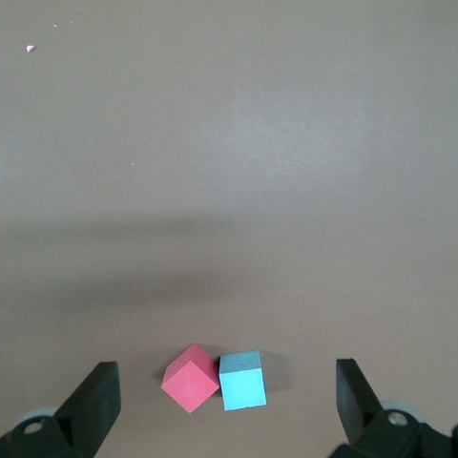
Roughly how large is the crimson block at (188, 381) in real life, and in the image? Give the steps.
True span ≈ 7.7 cm
Edge pixels: (172, 397), (211, 359)
Apparent span = √((211 − 172)² + (397 − 359)²) = 54 px
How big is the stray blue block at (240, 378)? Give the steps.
True span ≈ 7.7 cm
Edge pixels: (237, 353), (245, 407)
Apparent span = √((245 − 237)² + (407 − 353)²) = 55 px
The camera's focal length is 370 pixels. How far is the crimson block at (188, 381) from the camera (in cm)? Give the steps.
Depth = focal length × true span / apparent span = 370 × 7.7 / 54 = 52.8 cm
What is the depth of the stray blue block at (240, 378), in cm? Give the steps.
Depth = focal length × true span / apparent span = 370 × 7.7 / 55 = 51.8 cm
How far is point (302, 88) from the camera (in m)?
0.533
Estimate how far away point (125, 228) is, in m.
0.543
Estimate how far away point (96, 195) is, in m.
0.533
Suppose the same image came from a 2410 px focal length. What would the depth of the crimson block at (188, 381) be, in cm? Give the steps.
Depth = focal length × true span / apparent span = 2410 × 7.7 / 54 = 343.6 cm
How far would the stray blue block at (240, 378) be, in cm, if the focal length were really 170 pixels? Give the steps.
Depth = focal length × true span / apparent span = 170 × 7.7 / 55 = 23.8 cm
